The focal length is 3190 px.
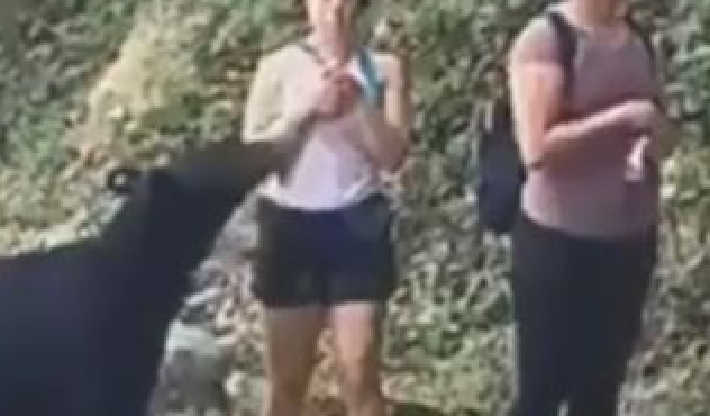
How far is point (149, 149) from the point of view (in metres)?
12.0

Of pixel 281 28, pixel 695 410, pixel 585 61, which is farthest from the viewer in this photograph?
pixel 281 28

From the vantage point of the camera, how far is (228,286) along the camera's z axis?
35.3 ft

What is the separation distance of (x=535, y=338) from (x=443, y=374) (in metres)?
2.09

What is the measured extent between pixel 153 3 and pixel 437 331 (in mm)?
3365

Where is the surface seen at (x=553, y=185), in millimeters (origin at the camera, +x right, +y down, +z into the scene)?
(471, -53, 7593)

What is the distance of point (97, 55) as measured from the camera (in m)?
13.4

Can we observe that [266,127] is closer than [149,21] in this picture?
Yes

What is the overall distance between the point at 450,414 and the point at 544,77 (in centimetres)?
207

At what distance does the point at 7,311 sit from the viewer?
7.78 meters

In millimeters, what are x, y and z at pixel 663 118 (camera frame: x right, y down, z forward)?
(739, -215, 7690)

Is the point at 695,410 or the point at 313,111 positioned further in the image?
the point at 695,410

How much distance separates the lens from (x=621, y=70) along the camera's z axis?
754 cm

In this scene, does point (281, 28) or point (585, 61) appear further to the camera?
point (281, 28)

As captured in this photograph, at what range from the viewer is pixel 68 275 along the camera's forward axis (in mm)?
7817

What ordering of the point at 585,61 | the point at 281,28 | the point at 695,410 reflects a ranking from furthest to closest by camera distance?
the point at 281,28 > the point at 695,410 > the point at 585,61

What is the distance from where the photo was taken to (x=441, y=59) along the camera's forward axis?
444 inches

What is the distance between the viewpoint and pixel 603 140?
7.52 m

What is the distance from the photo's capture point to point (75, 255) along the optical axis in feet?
25.8

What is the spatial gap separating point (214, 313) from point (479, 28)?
59.4 inches

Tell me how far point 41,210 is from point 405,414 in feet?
11.7

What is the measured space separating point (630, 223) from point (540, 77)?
1.47ft

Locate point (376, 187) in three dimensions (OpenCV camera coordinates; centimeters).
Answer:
(5, -5, 775)
